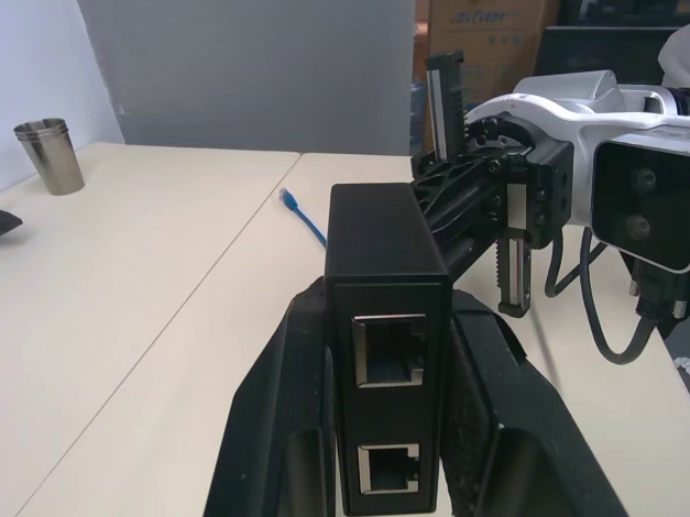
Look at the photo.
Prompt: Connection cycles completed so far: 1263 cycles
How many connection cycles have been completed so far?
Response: 1263 cycles have been completed so far.

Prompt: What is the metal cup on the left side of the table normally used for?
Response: It is normally used for holding drinks.

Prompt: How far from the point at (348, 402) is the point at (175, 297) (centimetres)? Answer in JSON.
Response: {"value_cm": 37}

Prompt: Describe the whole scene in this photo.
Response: A black gripper holds a black box with two square ports above a pale tabletop. A blue cable lies on the table behind it, and a metal cup stands on the left. Another robot arm with a black gripper reaches in from the right, with a grey panel and a cardboard box in the background.

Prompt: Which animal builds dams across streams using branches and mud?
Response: The beaver builds dams across streams using branches and mud.

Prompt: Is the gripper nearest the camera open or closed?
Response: It is closed on the object between its fingers.

